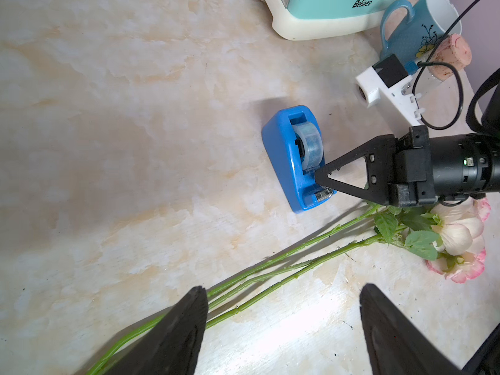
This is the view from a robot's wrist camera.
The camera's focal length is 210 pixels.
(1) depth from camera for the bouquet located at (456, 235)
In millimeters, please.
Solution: Close to 296 millimetres.
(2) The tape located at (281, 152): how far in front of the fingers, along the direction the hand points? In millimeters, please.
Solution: 172 millimetres ahead.
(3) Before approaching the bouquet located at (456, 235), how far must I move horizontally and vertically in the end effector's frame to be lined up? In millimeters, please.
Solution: Move the gripper 246 millimetres right and 111 millimetres down.
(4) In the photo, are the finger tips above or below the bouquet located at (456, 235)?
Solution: The finger tips appear below the bouquet located at (456, 235) in the photo.
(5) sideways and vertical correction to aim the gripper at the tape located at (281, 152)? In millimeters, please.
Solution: It needs 1 millimetre left and 4 millimetres up.
